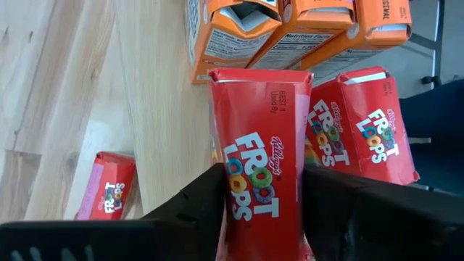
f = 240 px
what correction lines the end effector up with the red box near (262,151)? horizontal and vertical
Round it. Answer in a sentence. -> Shift 0 cm right and 2 cm up.
